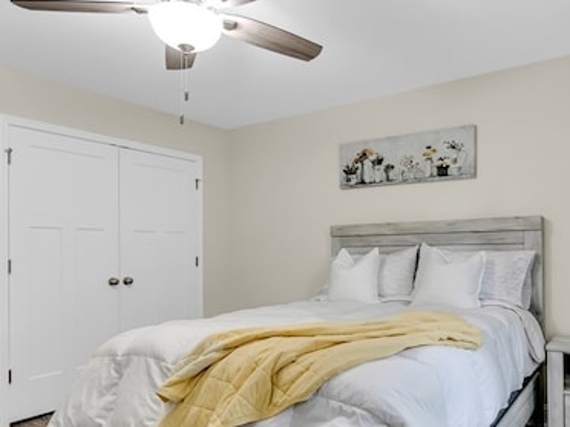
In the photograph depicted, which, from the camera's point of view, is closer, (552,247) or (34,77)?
(552,247)

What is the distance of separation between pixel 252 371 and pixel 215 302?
3.15m

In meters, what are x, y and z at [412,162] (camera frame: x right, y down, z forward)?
(0.99, -0.38, 3.41)

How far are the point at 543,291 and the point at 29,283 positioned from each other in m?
3.46

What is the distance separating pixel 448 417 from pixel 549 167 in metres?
2.09

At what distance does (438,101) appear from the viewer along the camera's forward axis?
331 cm

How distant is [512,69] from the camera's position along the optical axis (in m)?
2.98

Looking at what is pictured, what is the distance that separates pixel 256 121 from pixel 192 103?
2.25ft

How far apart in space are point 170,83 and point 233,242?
67.0 inches

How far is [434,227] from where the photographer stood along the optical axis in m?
3.16

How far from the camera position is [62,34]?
113 inches

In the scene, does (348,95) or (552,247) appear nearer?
(552,247)

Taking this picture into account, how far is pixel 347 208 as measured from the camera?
3.80 m

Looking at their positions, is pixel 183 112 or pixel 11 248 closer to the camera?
pixel 11 248

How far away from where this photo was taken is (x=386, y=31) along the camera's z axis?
2594 mm

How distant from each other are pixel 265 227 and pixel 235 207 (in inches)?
19.1

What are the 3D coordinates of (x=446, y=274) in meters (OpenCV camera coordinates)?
(1.00, 0.38, 2.66)

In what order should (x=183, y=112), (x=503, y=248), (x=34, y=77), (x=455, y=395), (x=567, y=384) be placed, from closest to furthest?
(x=455, y=395)
(x=567, y=384)
(x=503, y=248)
(x=34, y=77)
(x=183, y=112)

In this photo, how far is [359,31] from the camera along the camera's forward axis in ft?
8.57

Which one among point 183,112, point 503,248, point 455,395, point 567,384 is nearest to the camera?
point 455,395

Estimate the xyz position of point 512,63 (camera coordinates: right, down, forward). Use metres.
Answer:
(1.51, -0.99, 2.91)

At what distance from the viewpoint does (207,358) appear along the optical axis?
157 centimetres

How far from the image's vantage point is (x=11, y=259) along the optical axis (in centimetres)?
328
